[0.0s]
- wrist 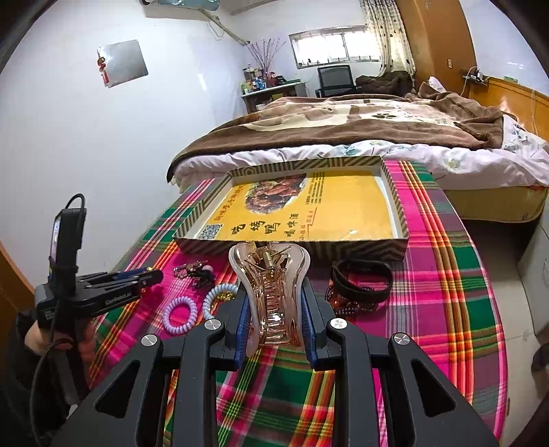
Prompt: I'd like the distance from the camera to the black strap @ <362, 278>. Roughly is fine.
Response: Approximately 0.2m

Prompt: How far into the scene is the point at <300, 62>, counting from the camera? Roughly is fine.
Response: Approximately 2.2m

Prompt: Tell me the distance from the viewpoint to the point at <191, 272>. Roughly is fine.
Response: Approximately 0.3m

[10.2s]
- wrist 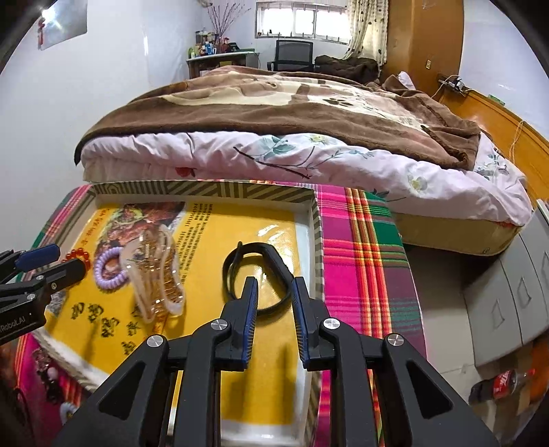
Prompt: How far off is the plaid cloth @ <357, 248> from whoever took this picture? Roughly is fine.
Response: Approximately 0.2m

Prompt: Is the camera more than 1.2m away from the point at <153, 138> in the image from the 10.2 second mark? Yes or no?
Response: No

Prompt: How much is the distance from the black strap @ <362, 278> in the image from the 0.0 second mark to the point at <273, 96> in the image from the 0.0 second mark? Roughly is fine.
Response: Approximately 2.8m

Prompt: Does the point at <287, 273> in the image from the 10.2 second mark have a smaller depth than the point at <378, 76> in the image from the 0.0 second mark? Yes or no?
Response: Yes

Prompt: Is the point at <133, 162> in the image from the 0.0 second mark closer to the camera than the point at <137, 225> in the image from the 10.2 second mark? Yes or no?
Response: No

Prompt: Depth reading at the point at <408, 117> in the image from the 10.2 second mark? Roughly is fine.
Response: Approximately 0.8m

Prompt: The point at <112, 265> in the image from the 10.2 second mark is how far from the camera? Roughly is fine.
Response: Approximately 0.2m

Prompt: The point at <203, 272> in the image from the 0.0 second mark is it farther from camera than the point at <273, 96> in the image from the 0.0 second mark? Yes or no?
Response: No

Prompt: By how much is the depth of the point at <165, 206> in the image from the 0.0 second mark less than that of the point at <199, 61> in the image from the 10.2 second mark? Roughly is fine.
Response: 0.3m

